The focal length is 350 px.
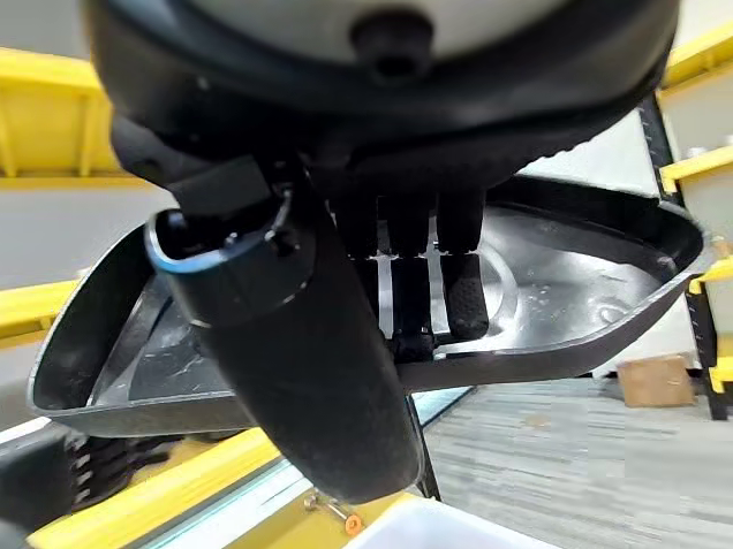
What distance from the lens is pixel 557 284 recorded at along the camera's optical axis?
0.534 feet

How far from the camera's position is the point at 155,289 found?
0.777ft

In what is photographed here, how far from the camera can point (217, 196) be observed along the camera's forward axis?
0.203 feet

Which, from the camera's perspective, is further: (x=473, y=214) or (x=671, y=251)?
(x=671, y=251)

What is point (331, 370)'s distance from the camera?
73 mm

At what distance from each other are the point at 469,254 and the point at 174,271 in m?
0.093

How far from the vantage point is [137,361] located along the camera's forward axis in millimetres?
202

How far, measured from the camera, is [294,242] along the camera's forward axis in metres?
0.062

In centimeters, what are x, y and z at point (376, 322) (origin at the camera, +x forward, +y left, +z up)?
(8.5, -0.3, -1.2)

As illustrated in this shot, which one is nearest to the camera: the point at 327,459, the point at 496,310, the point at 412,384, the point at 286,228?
the point at 286,228

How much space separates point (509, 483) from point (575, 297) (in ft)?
4.434

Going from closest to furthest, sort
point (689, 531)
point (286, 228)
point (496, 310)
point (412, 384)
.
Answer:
1. point (286, 228)
2. point (412, 384)
3. point (496, 310)
4. point (689, 531)

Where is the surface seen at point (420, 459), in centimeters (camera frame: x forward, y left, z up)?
(10.5, -1.6, -5.6)

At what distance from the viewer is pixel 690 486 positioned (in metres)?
0.967

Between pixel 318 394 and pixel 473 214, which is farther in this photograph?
pixel 473 214

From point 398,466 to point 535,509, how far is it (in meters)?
1.289

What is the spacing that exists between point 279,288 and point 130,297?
22.0cm

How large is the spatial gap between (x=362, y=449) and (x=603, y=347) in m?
0.084

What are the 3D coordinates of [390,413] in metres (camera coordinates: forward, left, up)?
(0.087, -0.006, -0.035)

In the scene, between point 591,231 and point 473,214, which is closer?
point 473,214

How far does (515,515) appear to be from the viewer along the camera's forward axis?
1.063 metres

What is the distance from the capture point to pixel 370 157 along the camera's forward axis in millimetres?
62
